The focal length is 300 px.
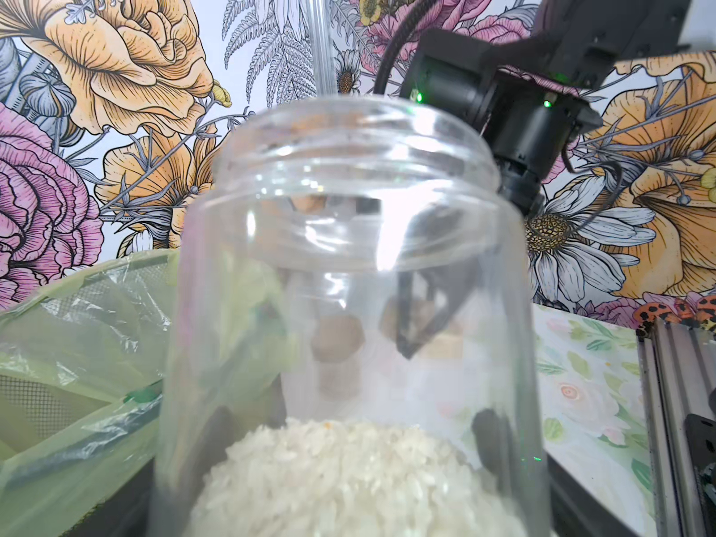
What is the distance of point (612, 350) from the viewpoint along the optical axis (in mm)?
516

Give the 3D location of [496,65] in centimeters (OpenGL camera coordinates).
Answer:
(9.5, 13.0, -20.3)

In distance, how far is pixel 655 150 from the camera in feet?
1.57

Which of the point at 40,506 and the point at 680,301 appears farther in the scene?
the point at 680,301

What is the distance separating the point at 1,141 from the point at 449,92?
0.53m

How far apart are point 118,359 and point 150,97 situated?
414mm

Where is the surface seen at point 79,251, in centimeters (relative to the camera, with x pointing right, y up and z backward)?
(-41.7, 2.4, -44.3)

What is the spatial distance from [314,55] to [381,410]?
2.784 ft

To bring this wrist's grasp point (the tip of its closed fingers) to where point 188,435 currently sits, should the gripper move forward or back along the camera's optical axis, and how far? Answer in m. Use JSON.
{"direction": "back", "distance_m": 0.017}

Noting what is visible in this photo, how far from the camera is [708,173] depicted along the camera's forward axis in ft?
1.50

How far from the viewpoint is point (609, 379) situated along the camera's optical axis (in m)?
0.47

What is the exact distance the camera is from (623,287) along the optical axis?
1.919ft

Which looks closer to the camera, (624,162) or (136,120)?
(136,120)

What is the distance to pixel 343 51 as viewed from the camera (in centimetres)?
71.8

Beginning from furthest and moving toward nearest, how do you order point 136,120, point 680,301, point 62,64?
point 680,301
point 136,120
point 62,64

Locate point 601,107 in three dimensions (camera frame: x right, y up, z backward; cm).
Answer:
(39.7, 24.7, -49.1)

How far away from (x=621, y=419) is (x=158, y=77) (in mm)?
846

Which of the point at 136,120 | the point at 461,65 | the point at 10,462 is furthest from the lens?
the point at 136,120

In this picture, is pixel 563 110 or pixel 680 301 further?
pixel 680 301

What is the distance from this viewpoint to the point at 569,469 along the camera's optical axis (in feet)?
1.22

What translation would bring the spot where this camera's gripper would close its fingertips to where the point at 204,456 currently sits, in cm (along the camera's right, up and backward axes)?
(-4.4, -0.4, 0.7)

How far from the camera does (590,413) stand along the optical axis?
0.43 m

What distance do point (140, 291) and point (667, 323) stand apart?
2.728 feet

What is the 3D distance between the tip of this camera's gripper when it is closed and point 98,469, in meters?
0.14

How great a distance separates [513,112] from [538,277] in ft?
1.80

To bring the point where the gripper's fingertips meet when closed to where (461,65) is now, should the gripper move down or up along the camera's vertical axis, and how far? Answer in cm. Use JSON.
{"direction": "up", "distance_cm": 18.0}

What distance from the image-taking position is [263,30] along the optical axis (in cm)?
61.5
